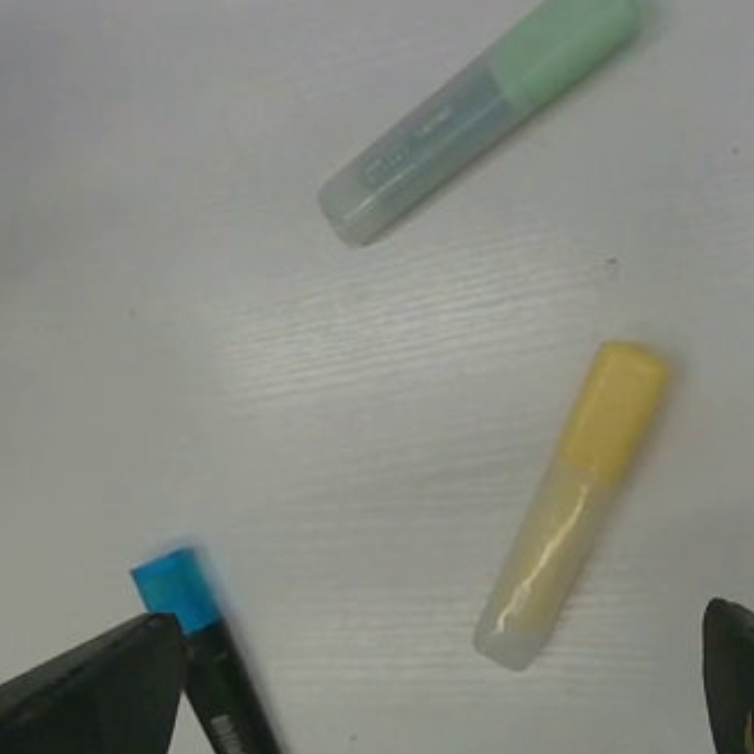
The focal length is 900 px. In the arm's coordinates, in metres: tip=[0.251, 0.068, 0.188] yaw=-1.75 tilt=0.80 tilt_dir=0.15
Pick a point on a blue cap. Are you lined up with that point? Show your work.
Blue cap: at (171, 584)
Spot straight below the gripper: (604, 509)
Error right in the image: about -0.169 m
Error up in the image: about -0.035 m
Image right, in the arm's axes = (cos(yaw), sin(yaw)) = (cos(-1.75), sin(-1.75)) = (-0.178, -0.984)
Image up, in the arm's axes = (-sin(yaw), cos(yaw)) = (0.984, -0.178)
Move = error right * image right + error up * image up = -0.169 * (-0.178, -0.984) + (-0.035) * (0.984, -0.178) = (-0.004, 0.173) m
Target = tip + move = (0.251, 0.068) + (-0.004, 0.173) = (0.247, 0.241) m
Length of the move = sqrt((-0.004)^2 + 0.173^2) = 0.173 m
Lined up (within 0.02 m)? 0.173 >= 0.02, so no
